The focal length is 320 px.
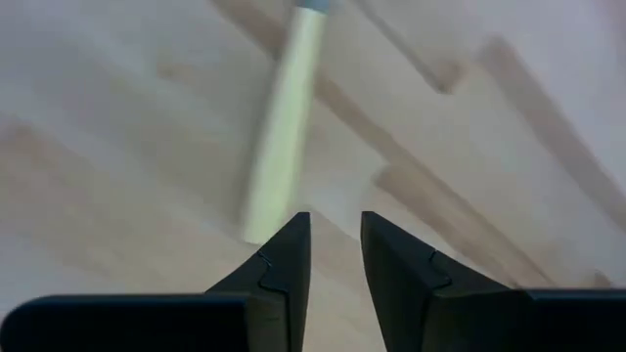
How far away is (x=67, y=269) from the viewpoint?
151mm

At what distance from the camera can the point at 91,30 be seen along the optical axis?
128mm

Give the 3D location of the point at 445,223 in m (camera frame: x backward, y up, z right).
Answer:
(-0.189, -0.029, 0.079)

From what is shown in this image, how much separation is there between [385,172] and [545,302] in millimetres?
137

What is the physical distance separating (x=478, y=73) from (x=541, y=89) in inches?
1.67

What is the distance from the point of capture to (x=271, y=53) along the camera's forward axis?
0.471ft

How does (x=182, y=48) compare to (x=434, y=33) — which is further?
(x=434, y=33)

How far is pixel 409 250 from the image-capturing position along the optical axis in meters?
0.077

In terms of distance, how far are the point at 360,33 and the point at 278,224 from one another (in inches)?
4.02

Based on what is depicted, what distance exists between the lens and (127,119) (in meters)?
0.139

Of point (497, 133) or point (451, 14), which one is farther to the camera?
point (497, 133)

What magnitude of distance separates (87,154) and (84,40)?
47 mm

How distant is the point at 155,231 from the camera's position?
6.10 inches

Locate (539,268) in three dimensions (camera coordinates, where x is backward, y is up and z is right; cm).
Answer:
(-21.4, -6.4, 15.5)

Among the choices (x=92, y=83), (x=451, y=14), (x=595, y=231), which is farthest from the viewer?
(x=595, y=231)

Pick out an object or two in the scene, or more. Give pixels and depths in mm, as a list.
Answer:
- cream-handled utensil (282,127): 153 mm

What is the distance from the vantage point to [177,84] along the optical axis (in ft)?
0.457

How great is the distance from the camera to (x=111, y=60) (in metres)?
0.132
